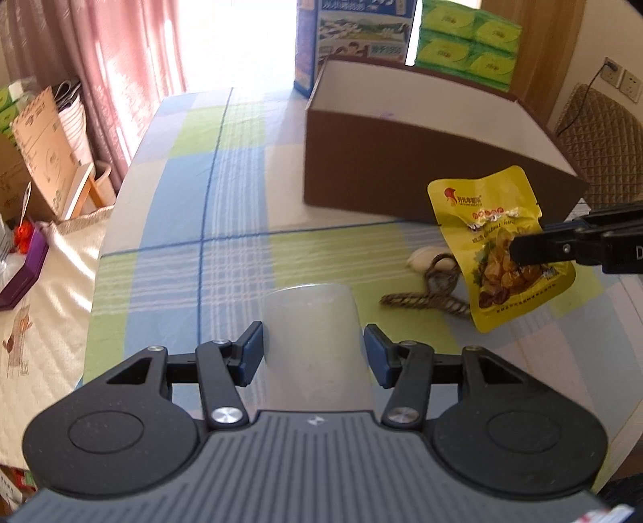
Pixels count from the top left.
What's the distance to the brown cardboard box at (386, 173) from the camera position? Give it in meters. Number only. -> 0.282
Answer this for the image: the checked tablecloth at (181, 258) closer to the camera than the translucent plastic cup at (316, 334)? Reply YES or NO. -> NO
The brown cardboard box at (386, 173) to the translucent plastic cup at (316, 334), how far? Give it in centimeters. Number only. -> 20.6
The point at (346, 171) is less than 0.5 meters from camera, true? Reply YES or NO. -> YES
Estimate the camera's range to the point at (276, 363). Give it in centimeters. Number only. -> 12.6
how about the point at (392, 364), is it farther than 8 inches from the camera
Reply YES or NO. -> NO
